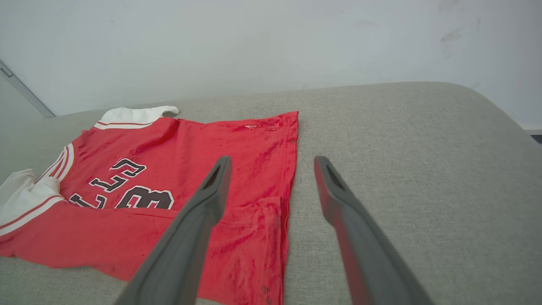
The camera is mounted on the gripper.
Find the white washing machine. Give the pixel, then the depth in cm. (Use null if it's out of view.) null
